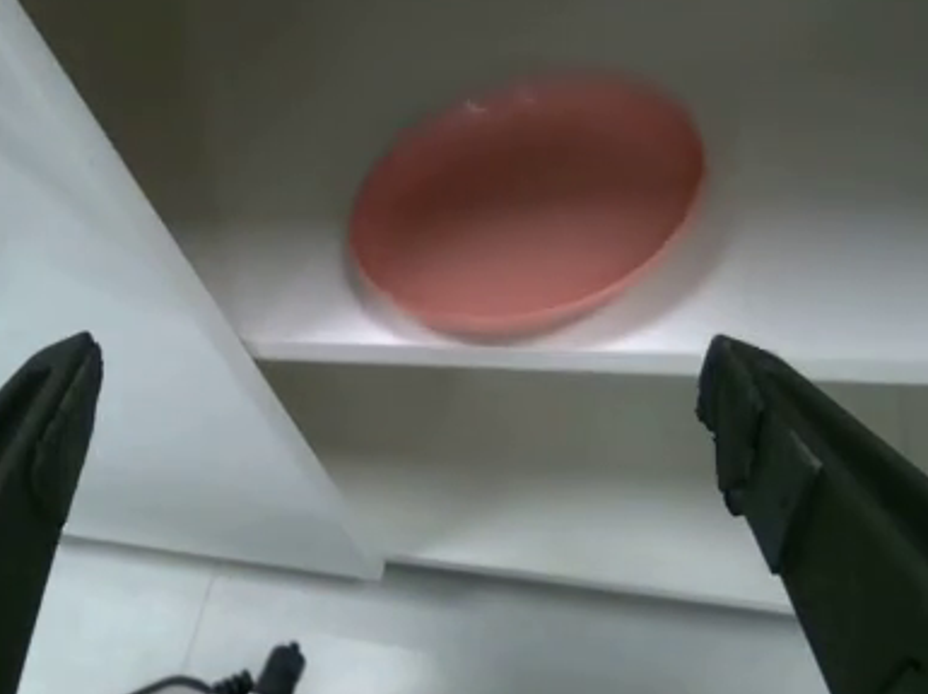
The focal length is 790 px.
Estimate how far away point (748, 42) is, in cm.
40.8
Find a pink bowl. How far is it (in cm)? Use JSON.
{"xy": [524, 206], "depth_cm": 37.5}
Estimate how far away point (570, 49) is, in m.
0.445
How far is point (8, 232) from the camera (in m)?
0.334
